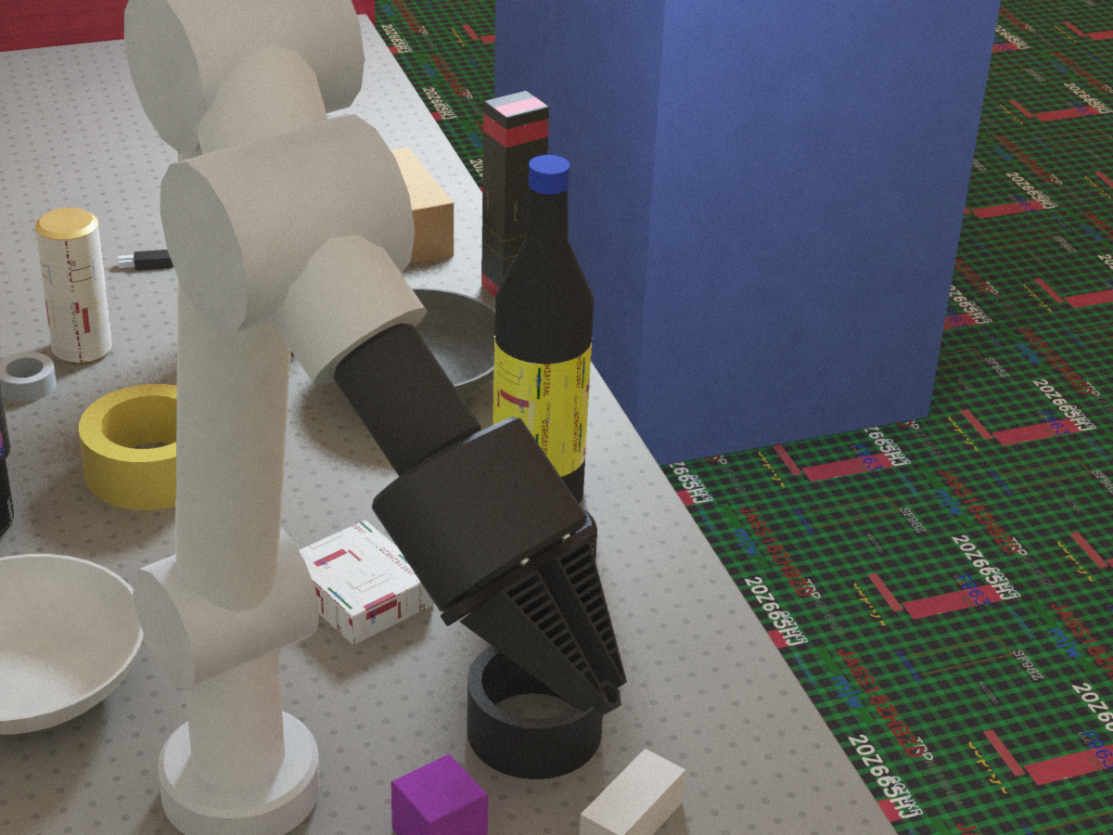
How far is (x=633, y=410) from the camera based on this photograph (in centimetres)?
314.6

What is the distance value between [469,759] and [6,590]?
0.376 meters

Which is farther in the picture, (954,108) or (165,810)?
(954,108)

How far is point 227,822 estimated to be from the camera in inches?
49.48

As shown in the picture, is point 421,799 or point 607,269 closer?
point 421,799

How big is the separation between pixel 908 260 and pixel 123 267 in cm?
161.5

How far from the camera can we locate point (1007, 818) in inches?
102.01

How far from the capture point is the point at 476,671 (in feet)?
4.435

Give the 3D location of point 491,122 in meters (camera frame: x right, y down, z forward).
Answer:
(-0.059, -0.266, 1.759)

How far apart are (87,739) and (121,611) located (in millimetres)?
108

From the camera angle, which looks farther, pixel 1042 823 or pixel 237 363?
pixel 1042 823

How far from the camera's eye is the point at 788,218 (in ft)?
9.892

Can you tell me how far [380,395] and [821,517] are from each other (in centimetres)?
231.5

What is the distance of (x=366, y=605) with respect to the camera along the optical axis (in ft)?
4.708

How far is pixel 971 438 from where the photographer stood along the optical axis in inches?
130.45

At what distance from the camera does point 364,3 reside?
238.1 cm

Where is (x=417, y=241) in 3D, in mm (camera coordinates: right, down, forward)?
(-135, -170, 1886)
